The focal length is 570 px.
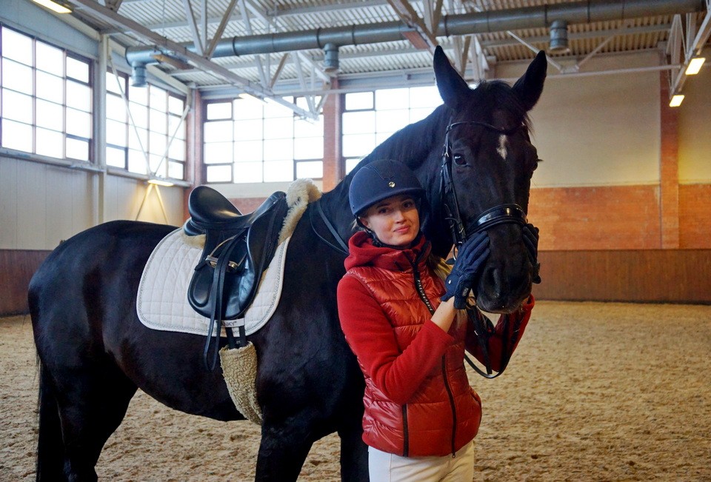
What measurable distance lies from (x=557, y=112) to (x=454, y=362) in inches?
565

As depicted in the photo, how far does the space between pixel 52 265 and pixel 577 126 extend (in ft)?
46.4

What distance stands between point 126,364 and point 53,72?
13.1 meters

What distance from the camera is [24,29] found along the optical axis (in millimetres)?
12016

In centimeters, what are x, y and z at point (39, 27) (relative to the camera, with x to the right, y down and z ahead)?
(-688, -466, 1241)

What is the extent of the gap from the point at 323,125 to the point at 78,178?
262 inches

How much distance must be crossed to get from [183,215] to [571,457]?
1582 centimetres

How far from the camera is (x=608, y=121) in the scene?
1422cm

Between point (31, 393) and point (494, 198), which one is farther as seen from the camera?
point (31, 393)

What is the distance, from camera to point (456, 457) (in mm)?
1508

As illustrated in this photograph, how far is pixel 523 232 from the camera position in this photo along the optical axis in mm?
1423

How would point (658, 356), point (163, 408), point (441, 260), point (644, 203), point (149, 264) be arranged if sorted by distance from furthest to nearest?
point (644, 203) > point (658, 356) > point (163, 408) > point (149, 264) > point (441, 260)

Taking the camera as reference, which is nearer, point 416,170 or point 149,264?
point 416,170

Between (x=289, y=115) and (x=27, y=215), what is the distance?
7.55 meters

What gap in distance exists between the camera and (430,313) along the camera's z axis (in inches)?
58.3

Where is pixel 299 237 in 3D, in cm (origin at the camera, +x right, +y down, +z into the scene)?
(-20, -1, 199)

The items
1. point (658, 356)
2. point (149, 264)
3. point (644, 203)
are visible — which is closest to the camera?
point (149, 264)

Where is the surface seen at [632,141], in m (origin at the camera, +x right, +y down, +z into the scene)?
(6.86, -2.47, 14.11)

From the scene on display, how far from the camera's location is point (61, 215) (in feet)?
43.8

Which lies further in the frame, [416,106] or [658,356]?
[416,106]

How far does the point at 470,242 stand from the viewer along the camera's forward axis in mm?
1384

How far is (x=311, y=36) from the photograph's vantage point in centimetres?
1034

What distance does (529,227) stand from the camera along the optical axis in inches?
56.1
